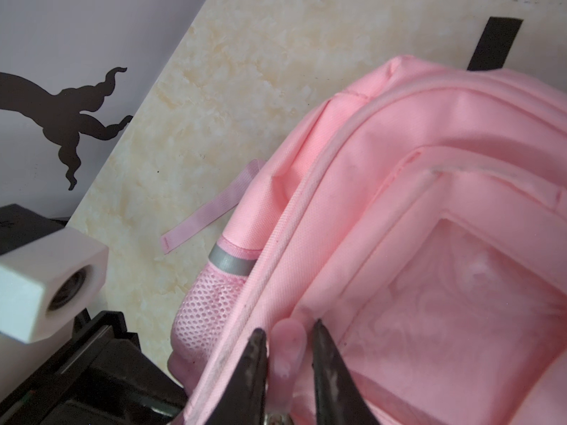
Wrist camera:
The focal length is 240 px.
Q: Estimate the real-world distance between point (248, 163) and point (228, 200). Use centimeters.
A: Straight line: 5.4 cm.
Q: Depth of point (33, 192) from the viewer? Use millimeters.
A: Roughly 439 mm from the viewpoint.
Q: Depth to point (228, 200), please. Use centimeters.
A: Somewhere near 31.9 cm.
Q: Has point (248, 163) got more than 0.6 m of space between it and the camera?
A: No.
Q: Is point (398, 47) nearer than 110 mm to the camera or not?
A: No.
